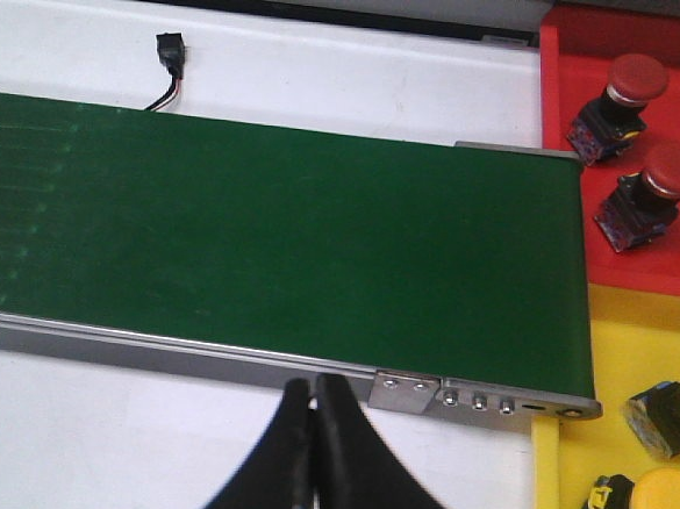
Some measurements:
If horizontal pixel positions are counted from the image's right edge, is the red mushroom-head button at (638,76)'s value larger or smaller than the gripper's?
smaller
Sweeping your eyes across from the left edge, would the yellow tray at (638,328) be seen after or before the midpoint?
after
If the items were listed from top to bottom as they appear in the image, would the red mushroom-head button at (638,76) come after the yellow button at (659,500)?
no
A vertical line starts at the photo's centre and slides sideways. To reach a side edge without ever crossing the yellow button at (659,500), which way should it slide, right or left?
left
